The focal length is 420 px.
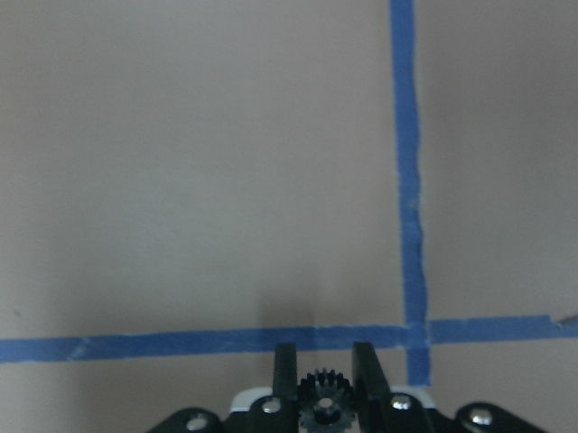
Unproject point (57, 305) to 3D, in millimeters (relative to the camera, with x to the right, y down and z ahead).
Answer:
(-97, 36, 174)

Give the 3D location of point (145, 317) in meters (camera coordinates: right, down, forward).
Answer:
(-0.060, 0.041, 0.174)

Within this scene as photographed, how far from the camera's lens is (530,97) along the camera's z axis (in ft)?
0.55

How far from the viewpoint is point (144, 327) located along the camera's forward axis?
174mm

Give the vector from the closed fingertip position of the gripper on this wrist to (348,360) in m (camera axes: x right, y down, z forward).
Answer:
(0.011, 0.001, 0.013)

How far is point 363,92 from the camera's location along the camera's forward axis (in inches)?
6.65

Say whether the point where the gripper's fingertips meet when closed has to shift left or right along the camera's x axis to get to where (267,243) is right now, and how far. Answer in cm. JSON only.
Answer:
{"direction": "left", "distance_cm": 2.2}

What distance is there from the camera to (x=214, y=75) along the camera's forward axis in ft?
0.56

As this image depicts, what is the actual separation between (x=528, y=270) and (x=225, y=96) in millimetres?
142

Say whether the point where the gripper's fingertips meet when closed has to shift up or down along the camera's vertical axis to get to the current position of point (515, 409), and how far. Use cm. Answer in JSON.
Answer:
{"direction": "down", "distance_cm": 2.2}

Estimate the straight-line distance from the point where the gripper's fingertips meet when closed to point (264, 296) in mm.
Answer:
37

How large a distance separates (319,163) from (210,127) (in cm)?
4.6

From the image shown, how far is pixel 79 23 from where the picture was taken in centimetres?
16.9

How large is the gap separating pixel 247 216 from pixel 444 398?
0.11m

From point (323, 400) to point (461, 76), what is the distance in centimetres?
13.5

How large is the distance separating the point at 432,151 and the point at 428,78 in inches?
1.14

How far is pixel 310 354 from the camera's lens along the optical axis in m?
0.17

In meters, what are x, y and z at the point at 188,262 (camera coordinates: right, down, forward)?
(-0.042, 0.018, 0.173)

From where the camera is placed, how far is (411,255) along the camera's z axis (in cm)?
17.1

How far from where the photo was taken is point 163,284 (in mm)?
173

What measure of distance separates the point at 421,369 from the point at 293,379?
69 mm

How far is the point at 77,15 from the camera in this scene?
0.555ft
